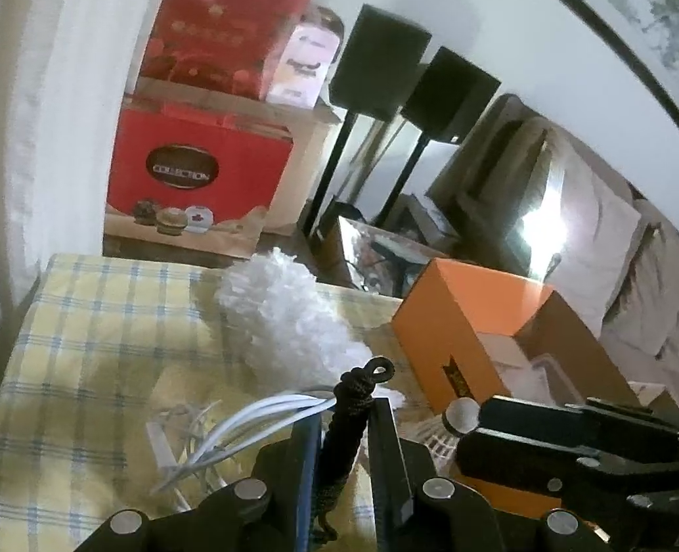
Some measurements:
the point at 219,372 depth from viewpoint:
309 mm
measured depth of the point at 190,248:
687 mm
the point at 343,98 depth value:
784 mm
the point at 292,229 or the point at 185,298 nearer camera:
the point at 185,298
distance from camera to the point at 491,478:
128 mm
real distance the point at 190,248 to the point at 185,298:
359 mm
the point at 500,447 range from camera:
127 mm
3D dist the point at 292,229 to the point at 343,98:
292 mm
